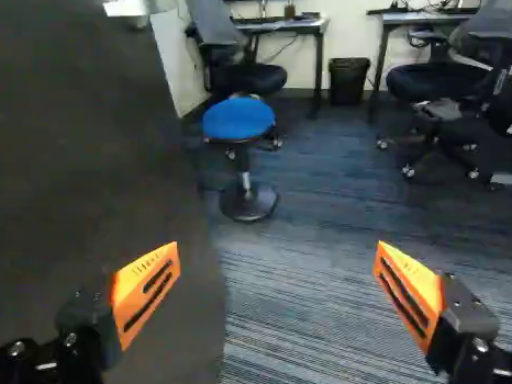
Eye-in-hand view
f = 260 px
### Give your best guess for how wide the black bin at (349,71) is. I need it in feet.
Approximately 1.0ft.

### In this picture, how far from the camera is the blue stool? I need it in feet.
It's about 3.6ft away.

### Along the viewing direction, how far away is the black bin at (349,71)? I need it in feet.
Roughly 8.0ft.

